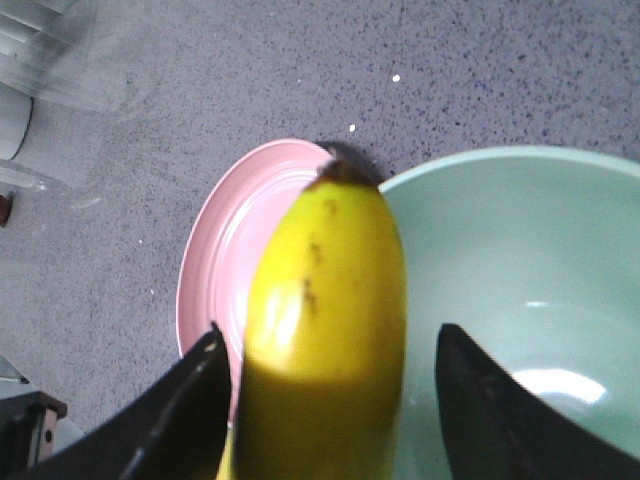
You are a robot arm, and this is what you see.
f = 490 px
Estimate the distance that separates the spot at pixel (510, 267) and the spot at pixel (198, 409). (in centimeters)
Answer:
About 15.0 cm.
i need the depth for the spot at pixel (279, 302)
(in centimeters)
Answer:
9.1 cm or so.
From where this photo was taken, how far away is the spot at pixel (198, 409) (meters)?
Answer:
Somewhere near 0.090 m.
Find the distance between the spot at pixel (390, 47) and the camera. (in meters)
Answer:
Close to 0.341 m.
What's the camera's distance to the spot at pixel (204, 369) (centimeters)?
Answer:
About 9.4 cm from the camera.
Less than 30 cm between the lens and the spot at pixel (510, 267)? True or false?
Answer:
true
